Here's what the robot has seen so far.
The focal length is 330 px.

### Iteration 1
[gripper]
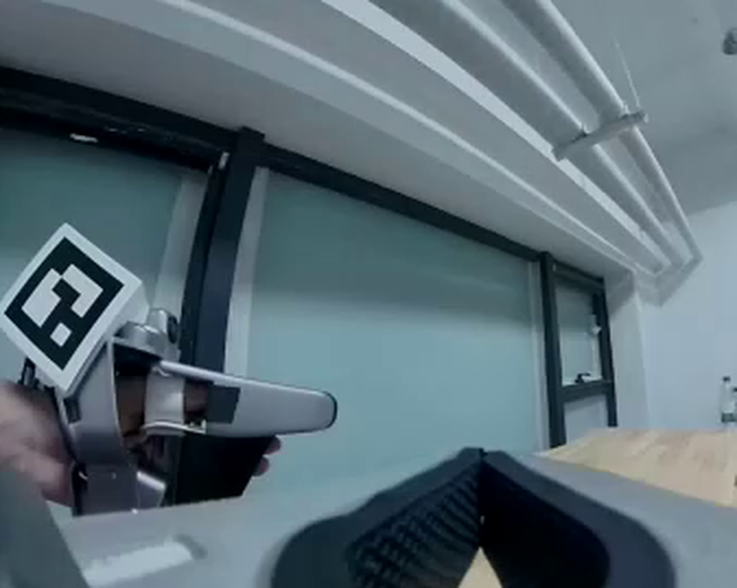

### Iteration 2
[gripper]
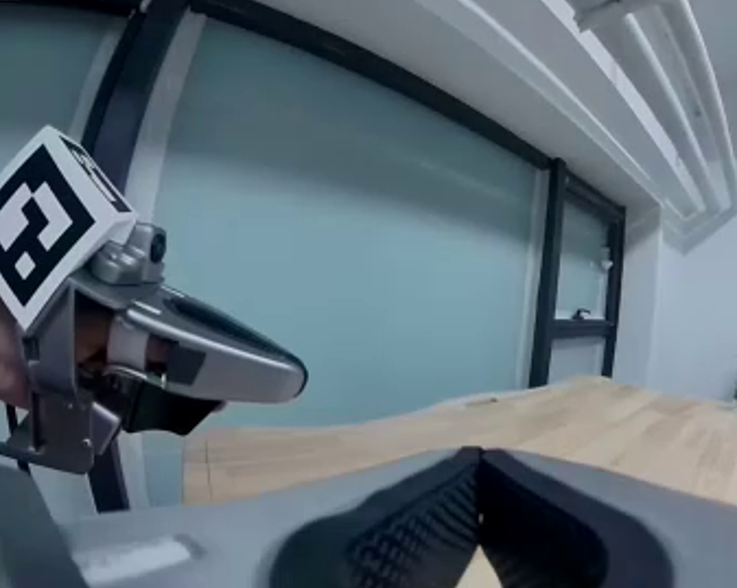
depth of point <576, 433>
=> Approximately 62.3 cm
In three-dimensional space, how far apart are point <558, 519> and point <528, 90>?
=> Approximately 134.1 cm
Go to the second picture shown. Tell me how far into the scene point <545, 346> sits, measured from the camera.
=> Approximately 148.9 cm
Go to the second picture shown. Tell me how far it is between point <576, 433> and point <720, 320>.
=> Approximately 275.3 cm
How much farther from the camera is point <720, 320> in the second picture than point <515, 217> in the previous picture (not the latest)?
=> 31.2 cm
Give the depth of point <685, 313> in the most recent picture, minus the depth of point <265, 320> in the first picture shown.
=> 97.0 cm
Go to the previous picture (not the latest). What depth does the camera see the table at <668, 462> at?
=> Approximately 68.6 cm
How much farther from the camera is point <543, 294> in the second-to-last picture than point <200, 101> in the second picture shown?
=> 96.1 cm
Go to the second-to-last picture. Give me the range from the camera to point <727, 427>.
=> Approximately 77.0 cm
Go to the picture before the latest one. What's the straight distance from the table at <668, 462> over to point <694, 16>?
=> Approximately 302.4 cm
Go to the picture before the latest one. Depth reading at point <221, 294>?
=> Approximately 95.1 cm
